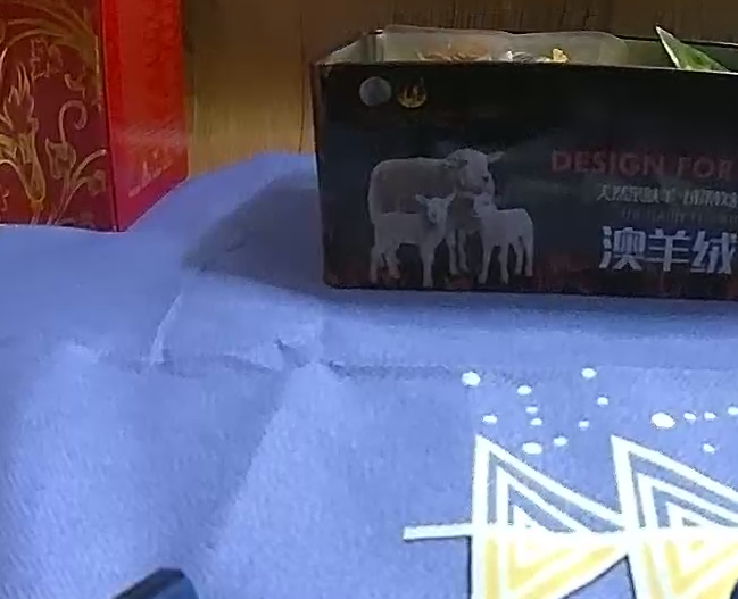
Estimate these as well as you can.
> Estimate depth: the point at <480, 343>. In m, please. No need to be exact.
It's roughly 0.25 m from the lens.
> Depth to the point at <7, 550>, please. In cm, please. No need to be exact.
I'd say 18 cm.
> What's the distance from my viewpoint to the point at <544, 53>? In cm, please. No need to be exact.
Close to 36 cm.
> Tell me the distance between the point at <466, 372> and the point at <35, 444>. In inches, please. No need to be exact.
~5 in
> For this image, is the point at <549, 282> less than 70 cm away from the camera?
Yes.
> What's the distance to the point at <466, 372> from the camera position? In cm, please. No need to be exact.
Estimated at 24 cm.
